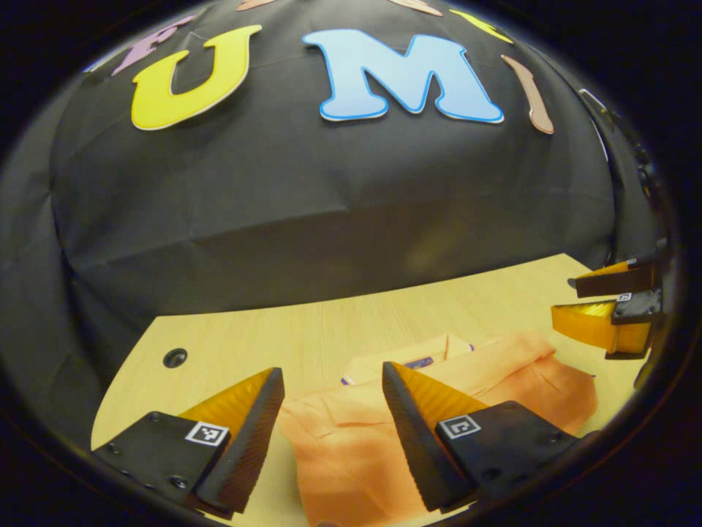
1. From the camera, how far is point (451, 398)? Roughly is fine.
Maybe 9 centimetres.
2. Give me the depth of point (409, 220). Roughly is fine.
Somewhere near 40 centimetres.
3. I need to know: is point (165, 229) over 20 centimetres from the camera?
Yes
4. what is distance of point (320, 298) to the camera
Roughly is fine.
The camera is 46 centimetres from point (320, 298).
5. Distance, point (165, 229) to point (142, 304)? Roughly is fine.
Around 28 centimetres, point to point.
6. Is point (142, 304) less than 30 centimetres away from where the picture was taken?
No
